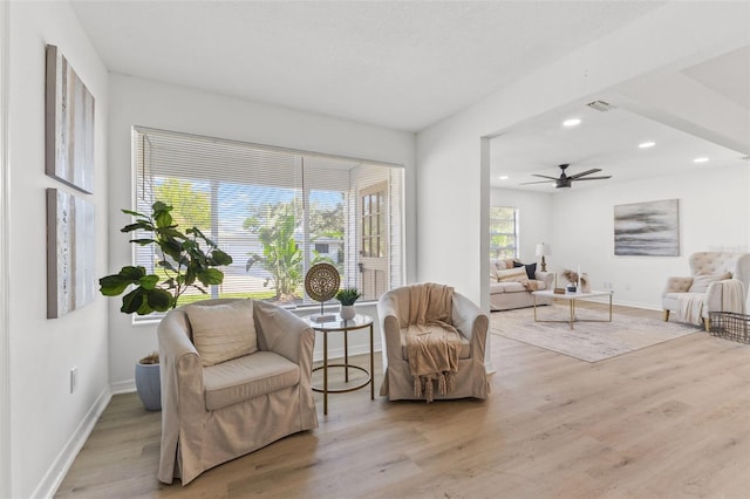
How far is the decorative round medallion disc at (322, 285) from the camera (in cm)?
280.3
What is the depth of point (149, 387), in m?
2.445
